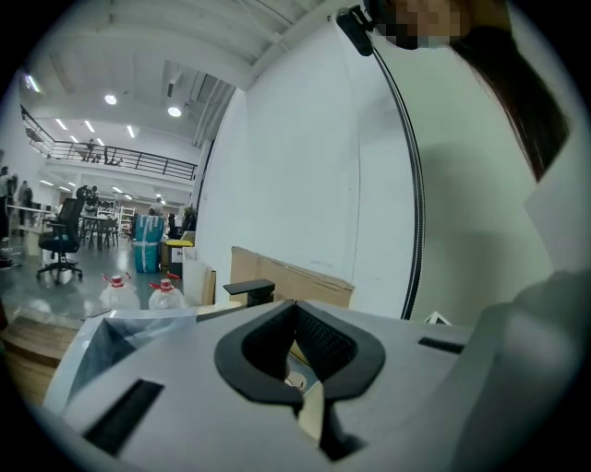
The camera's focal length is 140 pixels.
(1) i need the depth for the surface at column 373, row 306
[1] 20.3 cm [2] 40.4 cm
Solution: 1
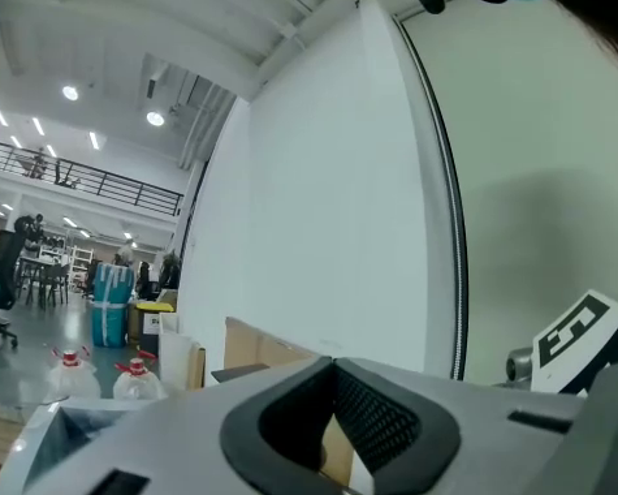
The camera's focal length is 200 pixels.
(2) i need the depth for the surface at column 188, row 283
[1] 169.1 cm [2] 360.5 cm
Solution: 1
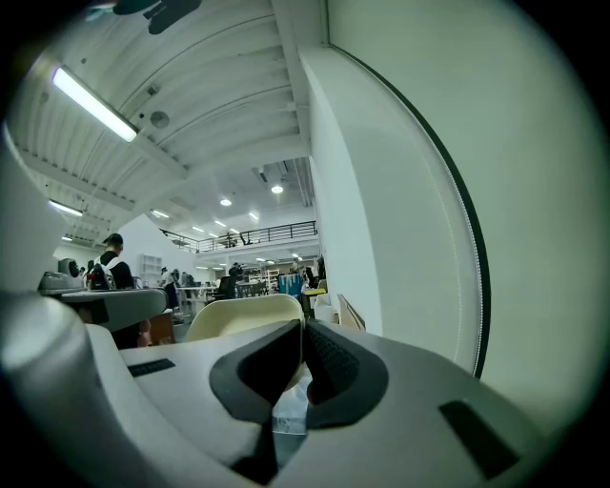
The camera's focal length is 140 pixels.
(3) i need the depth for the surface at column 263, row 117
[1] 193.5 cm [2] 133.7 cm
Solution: 2
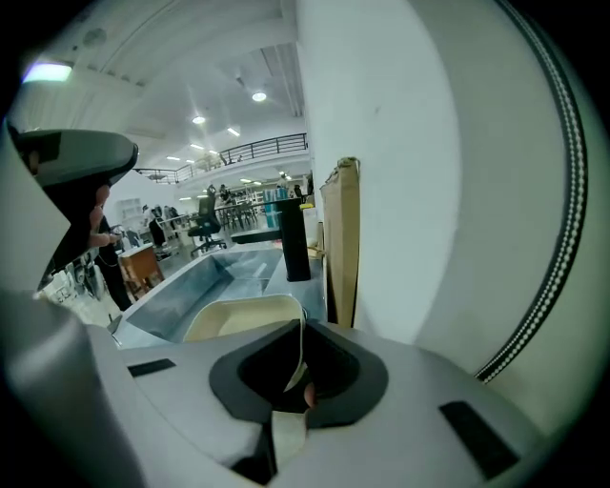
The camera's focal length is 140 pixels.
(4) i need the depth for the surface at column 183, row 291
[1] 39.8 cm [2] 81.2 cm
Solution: 1
